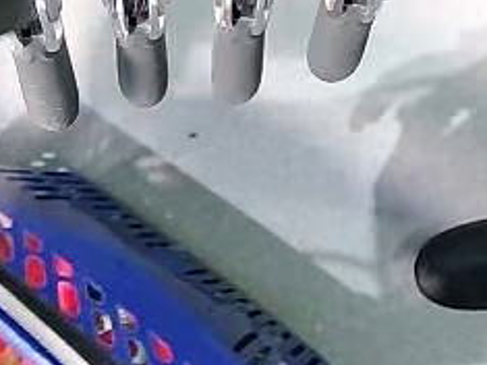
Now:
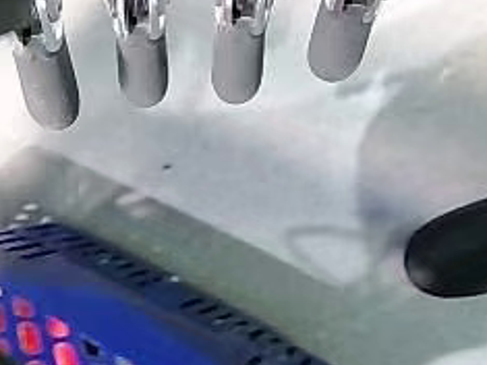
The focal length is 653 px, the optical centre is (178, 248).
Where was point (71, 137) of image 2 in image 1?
[100, 88]
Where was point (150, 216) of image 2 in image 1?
[167, 183]
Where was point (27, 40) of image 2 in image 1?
on the gripper
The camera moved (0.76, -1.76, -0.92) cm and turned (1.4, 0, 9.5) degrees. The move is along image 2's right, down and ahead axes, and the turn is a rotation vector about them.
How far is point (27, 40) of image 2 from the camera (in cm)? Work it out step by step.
Same point in image 1: it moves with the camera, so can't triangulate
Depth by eye ≈ 14.4 cm
